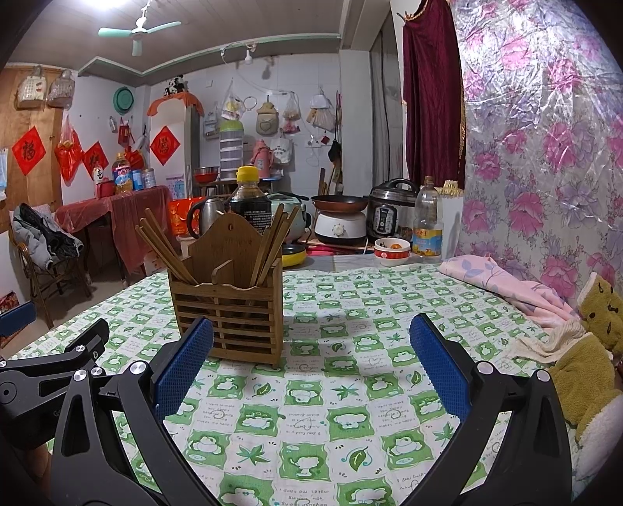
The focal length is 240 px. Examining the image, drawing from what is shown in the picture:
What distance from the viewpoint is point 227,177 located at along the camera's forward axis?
7.050 ft

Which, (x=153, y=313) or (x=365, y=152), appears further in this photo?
(x=365, y=152)

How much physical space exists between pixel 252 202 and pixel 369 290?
348mm

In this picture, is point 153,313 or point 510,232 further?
point 510,232

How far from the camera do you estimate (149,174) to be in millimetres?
1705

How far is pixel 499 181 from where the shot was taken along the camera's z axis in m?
0.486

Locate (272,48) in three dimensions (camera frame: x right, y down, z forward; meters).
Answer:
(-0.418, -2.134, 1.854)

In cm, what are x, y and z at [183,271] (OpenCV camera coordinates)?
(-16.2, 2.8, 27.0)

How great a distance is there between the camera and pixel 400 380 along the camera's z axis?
0.250 meters

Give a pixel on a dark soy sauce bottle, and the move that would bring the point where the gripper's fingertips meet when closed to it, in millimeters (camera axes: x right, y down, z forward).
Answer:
(249, 201), offset (-91, -105, 204)

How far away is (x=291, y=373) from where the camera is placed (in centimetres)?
28.0

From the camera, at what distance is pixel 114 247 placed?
4.281ft

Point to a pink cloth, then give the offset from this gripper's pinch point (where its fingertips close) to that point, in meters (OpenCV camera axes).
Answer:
(506, 284), offset (0.446, 0.046, 0.284)

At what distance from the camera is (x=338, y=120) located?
7.277ft

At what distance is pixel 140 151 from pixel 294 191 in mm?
2078

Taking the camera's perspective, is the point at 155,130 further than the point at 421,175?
Yes

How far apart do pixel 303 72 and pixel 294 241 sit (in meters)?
2.156

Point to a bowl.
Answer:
[391,251]

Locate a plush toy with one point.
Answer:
(584,350)

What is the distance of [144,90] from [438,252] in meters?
3.629

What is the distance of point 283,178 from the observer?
2.502 meters
